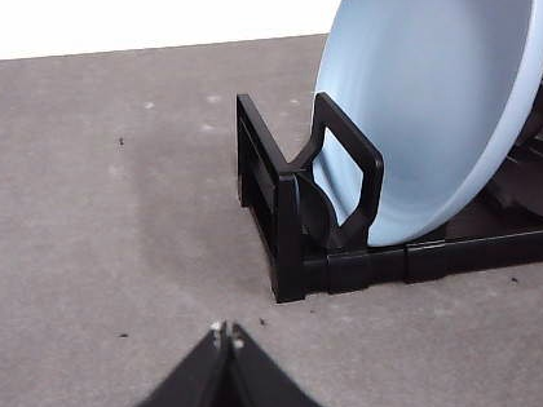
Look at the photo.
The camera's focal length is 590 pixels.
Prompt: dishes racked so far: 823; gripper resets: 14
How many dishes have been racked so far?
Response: So far, 823 dishes have been racked.

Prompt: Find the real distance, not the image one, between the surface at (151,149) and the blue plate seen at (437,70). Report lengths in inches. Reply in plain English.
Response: The estimated distance from the blue plate seen at (437,70) to the surface at (151,149) is 9.5 inches.

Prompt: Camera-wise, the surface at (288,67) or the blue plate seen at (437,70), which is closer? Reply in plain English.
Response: In the depth comparison of the surface at (288,67) and the blue plate seen at (437,70), the closer one is the blue plate seen at (437,70).

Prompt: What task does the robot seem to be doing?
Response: It seems to be loading or unloading a dish rack.

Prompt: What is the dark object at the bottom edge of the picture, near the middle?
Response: The gripper's tip

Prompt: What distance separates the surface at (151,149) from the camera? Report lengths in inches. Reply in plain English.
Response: In camera coordinates, the surface at (151,149) has a depth of 19.1 inches.

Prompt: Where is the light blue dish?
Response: In the black rack

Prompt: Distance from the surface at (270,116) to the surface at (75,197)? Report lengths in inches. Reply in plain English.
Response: From the surface at (75,197) to the surface at (270,116) it is 8.1 inches.

